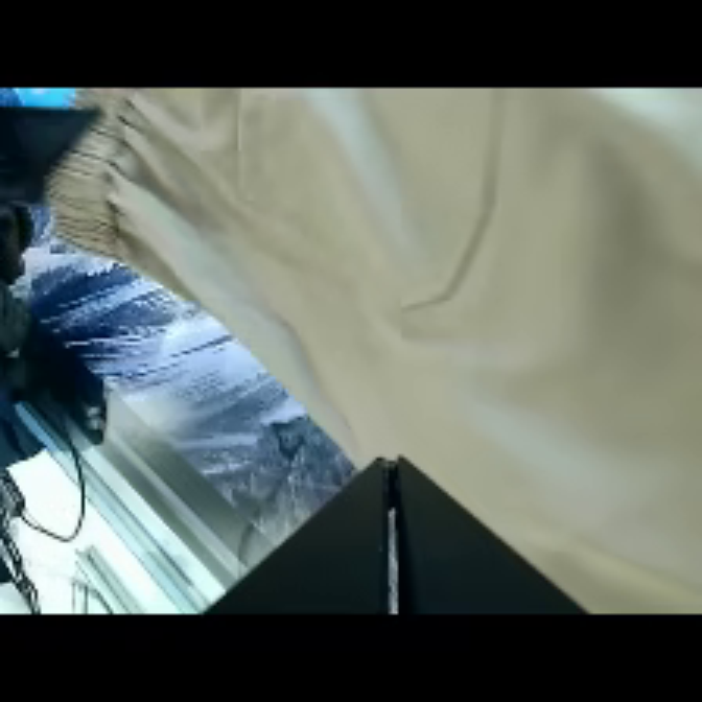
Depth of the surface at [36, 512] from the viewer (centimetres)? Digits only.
82.1
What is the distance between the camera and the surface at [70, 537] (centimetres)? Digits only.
76.1
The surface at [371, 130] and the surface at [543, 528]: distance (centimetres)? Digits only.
21.2
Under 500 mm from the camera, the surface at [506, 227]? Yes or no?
Yes
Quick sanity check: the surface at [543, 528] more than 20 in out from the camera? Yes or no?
No
